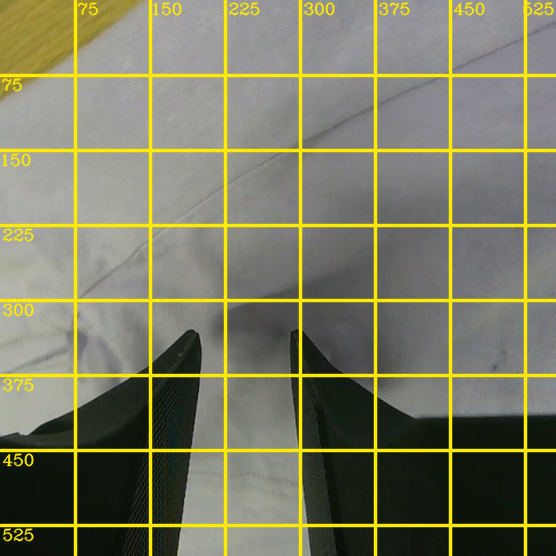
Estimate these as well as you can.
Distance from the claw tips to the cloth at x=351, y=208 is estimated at 5.4 cm.
